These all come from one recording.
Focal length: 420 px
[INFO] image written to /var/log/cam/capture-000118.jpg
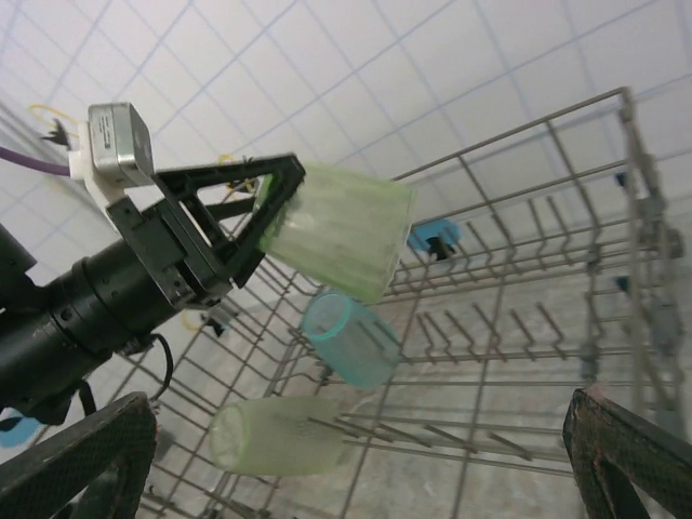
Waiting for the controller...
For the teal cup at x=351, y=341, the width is 2.8 inches.
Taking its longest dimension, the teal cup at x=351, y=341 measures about 4.5 inches.
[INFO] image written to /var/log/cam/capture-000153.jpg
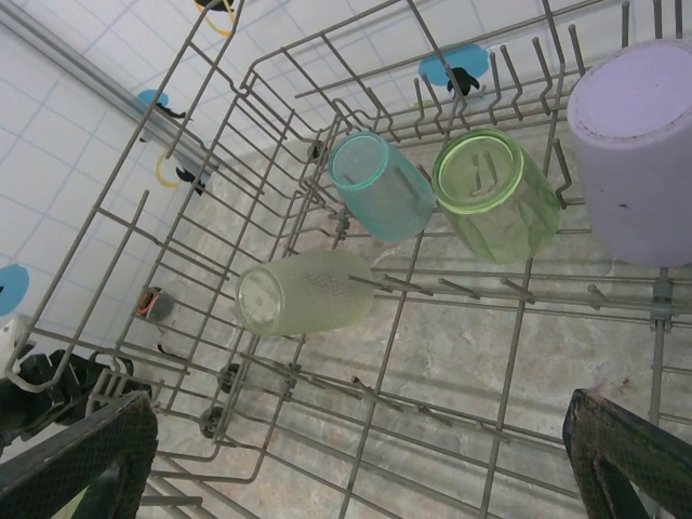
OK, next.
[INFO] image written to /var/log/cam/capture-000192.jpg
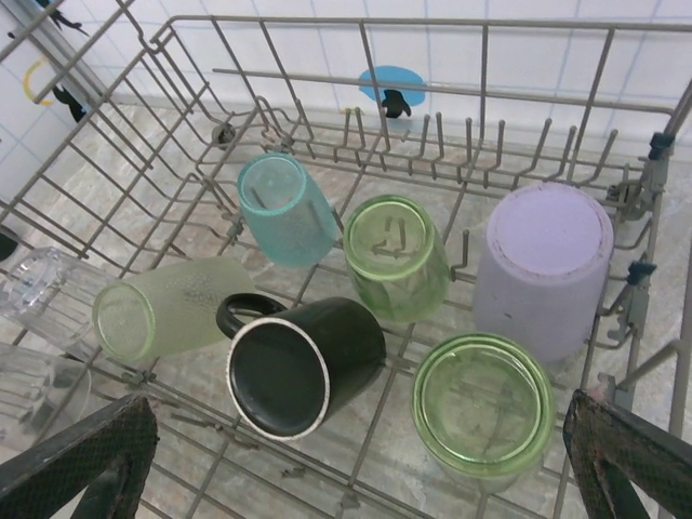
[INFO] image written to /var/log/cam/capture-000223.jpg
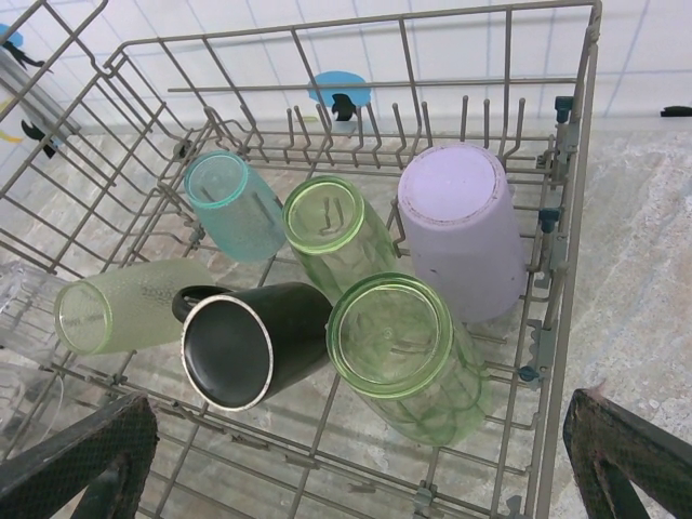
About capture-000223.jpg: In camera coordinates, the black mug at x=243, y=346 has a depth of 11.1 inches.
